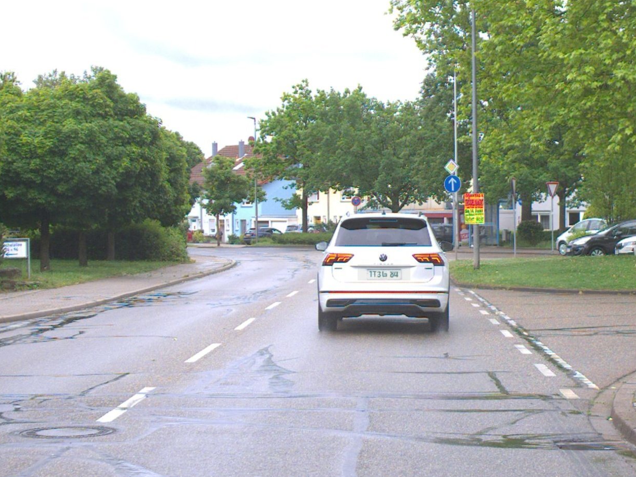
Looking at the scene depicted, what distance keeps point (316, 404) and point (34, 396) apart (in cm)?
267

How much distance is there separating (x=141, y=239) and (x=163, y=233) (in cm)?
92

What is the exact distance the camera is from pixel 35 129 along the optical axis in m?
49.7

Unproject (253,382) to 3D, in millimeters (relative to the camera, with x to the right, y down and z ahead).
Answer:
(-614, 1354, 16844)

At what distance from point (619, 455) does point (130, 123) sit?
4023 centimetres

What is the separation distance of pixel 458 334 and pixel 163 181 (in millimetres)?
29723

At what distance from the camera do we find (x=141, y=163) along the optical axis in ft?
166

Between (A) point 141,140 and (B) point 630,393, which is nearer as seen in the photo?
(B) point 630,393

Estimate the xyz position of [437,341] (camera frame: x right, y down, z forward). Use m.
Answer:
(1.51, 1.29, 22.45)

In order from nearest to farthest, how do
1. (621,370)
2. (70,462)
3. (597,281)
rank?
(70,462) → (621,370) → (597,281)

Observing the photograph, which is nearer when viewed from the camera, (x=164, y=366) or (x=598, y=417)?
(x=598, y=417)

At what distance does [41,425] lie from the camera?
13.4 metres

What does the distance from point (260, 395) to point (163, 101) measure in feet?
124

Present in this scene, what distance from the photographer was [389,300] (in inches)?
917

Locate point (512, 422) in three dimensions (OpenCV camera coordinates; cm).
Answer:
(148, 139, 1345)

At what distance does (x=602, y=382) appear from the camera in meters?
16.6

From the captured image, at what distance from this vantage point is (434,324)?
25666 mm

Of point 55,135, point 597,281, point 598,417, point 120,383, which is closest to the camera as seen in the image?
point 598,417

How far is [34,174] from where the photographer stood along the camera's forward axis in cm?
4971

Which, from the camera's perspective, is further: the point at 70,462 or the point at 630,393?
the point at 630,393

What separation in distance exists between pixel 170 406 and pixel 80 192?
3644cm

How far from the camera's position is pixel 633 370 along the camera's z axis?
1799 centimetres

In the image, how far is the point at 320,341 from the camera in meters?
22.3
